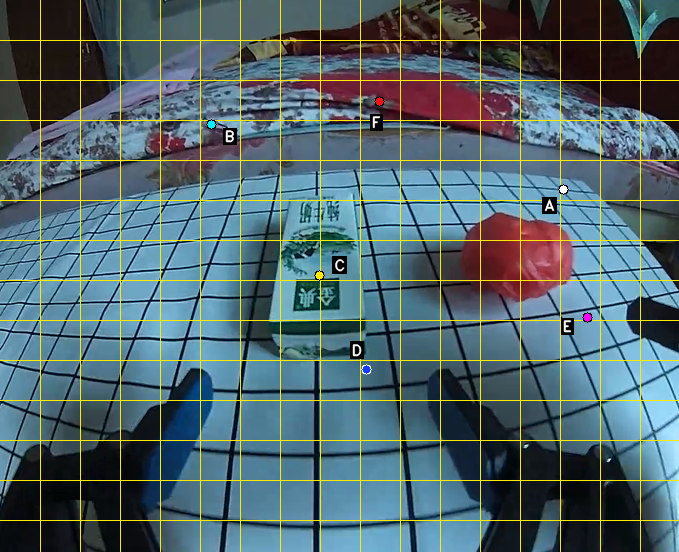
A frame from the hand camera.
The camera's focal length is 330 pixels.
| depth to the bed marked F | 39 cm |
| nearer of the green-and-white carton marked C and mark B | The green-and-white carton marked C |
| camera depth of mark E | 20 cm |
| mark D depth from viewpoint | 18 cm |
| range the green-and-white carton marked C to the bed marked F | 31 cm |
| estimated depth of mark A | 34 cm |
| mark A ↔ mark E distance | 23 cm |
